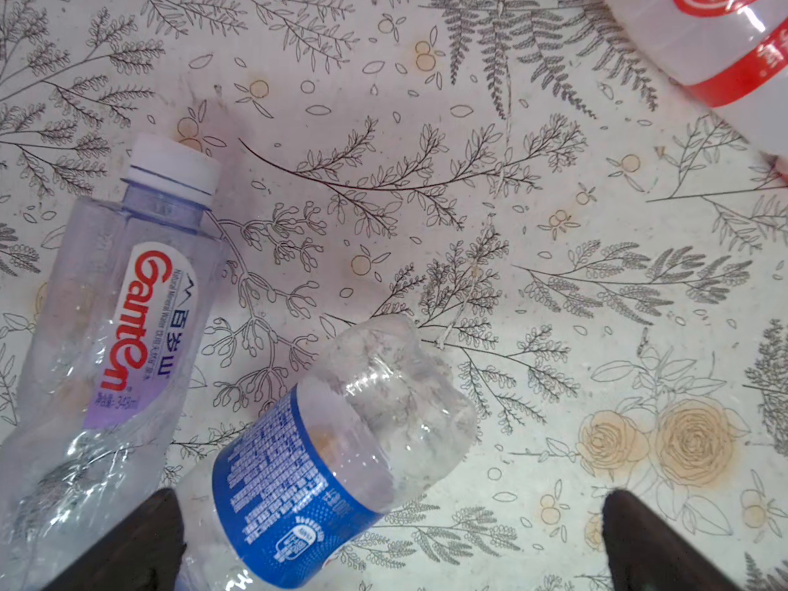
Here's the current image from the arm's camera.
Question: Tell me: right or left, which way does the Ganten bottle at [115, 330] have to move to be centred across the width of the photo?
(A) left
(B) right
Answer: (B)

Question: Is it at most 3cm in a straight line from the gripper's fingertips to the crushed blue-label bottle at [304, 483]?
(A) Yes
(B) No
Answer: (B)

